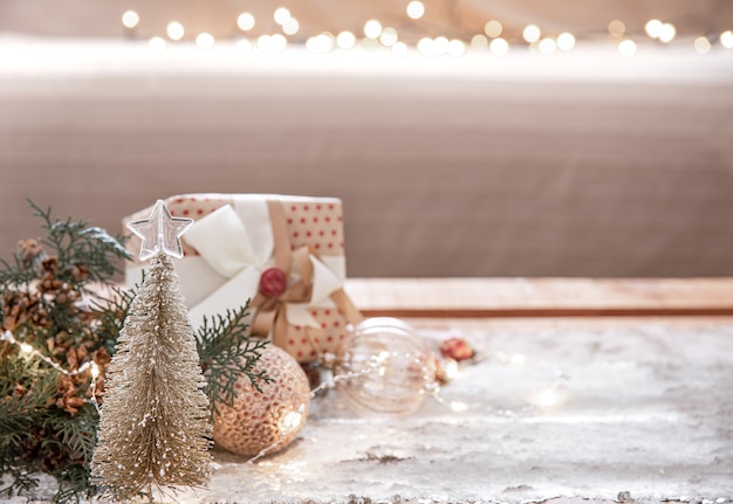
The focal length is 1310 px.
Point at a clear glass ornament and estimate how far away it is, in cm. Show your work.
Location: (384, 367)
Endpoints: (336, 358), (434, 378)
Size in the image = √((434 - 336)² + (378 - 358)²) = 100 px
Actual size ≈ 8.0 cm
Distance from the camera = focal length × actual size / size in the image = 1310 × 8.0 / 100 = 104.8 cm
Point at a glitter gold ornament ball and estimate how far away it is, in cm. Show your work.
Location: (265, 407)
Endpoints: (232, 451), (299, 364)
Size in the image = √((299 - 232)² + (451 - 364)²) = 110 px
Actual size ≈ 8.0 cm
Distance from the camera = focal length × actual size / size in the image = 1310 × 8.0 / 110 = 95.3 cm
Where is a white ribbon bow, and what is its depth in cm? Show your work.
Location: (248, 261)
Endpoints: (191, 226), (333, 306)
Size in the image = √((333 - 191)² + (306 - 226)²) = 163 px
Actual size ≈ 13.2 cm
Distance from the camera = focal length × actual size / size in the image = 1310 × 13.2 / 163 = 106.1 cm
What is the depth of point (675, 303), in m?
1.310
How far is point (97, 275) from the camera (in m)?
1.025
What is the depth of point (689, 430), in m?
1.021
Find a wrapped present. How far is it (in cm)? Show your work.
Location: (265, 264)
Endpoints: (141, 211), (361, 316)
Size in the image = √((361 - 141)² + (316 - 211)²) = 244 px
Actual size ≈ 20.2 cm
Distance from the camera = focal length × actual size / size in the image = 1310 × 20.2 / 244 = 108.5 cm
